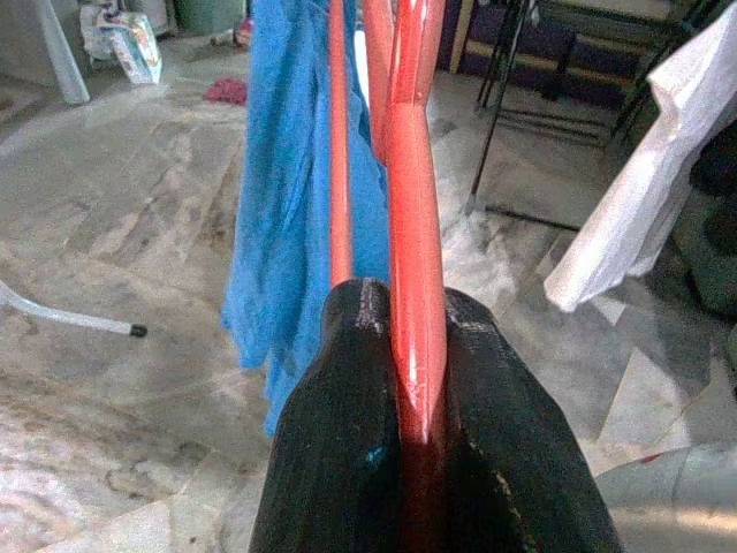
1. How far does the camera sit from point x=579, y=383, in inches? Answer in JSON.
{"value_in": 40.7}
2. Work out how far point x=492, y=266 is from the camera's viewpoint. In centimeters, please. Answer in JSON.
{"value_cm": 128.9}
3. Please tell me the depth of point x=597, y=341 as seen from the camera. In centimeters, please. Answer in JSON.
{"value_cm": 113.5}
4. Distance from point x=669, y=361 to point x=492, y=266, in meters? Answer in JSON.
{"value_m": 0.479}
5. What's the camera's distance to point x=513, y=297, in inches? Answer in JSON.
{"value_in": 47.6}
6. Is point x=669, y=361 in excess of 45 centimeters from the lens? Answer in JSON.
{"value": true}
